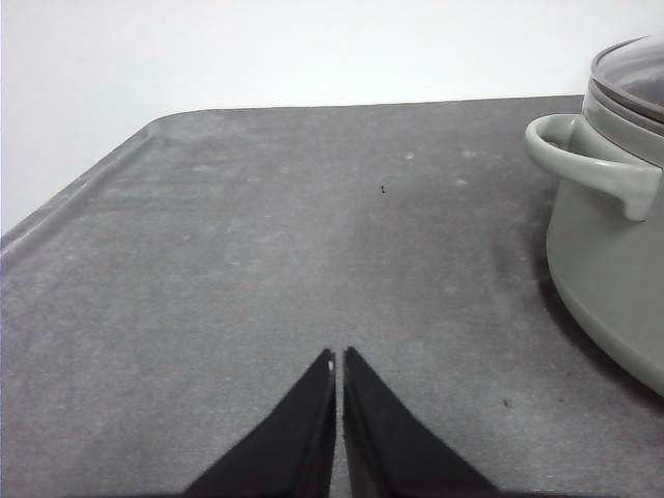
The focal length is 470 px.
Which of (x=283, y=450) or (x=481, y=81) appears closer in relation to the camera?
(x=283, y=450)

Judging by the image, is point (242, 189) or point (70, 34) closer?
point (242, 189)

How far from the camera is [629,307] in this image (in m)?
0.224

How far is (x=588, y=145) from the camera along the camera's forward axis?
0.234 metres

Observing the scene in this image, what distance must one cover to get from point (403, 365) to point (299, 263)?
0.435 feet

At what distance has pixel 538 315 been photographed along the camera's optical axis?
0.307 metres

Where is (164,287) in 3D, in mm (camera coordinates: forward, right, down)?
(357, -137, 30)

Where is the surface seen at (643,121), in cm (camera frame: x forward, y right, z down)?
(20.2, 12.7, -5.4)

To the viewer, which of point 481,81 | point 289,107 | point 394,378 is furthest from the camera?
point 289,107

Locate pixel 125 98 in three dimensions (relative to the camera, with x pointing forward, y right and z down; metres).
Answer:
(0.732, -0.340, -0.232)

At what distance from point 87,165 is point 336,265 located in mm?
617

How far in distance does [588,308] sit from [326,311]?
0.160 metres

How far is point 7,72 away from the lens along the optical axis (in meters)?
0.716

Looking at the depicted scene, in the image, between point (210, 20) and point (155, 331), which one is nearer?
point (155, 331)

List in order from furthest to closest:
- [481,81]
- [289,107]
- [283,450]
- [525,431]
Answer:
[289,107] → [481,81] → [525,431] → [283,450]

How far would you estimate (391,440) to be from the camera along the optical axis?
0.082 m

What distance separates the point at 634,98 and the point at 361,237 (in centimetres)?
23.3

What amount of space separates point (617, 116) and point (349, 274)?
0.203m

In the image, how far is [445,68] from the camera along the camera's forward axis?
685mm

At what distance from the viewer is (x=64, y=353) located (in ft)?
0.999

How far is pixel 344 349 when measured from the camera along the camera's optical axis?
0.960 feet

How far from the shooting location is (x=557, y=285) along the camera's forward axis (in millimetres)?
284

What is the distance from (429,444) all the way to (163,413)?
22.2 cm
